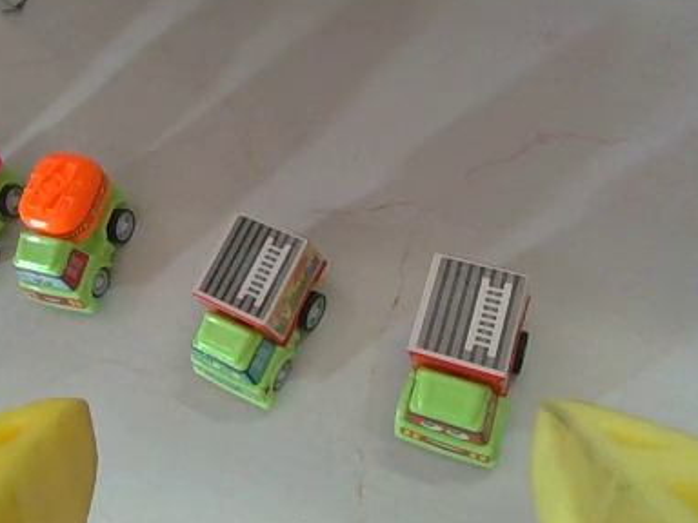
If this image were projected onto a see-through screen, is the grey-striped roof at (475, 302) on the left or right for viewers on the projector's side?
=> right
If you stood where the camera is, facing the same way, which way, right or left, would you turn your head to look straight at the grey-striped roof?
=> right
